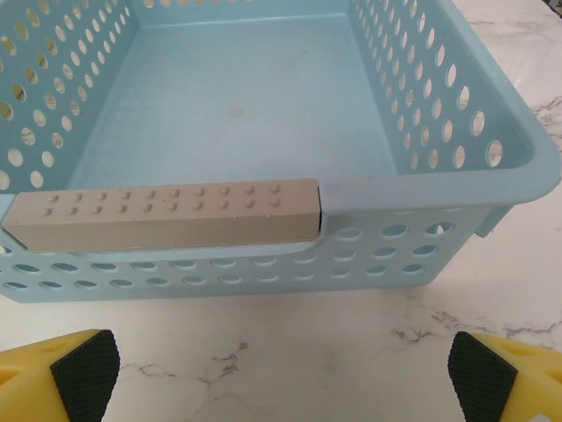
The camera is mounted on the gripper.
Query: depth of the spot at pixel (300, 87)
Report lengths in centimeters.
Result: 25.0 centimeters
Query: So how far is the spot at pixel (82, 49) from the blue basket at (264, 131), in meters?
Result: 0.133 meters
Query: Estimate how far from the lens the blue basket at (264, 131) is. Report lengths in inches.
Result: 8.8 inches
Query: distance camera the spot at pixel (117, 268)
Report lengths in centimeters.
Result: 12.8 centimeters
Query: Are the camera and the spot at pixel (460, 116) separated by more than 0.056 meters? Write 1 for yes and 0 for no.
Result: 1
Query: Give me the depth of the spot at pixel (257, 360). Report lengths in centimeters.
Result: 14.3 centimeters
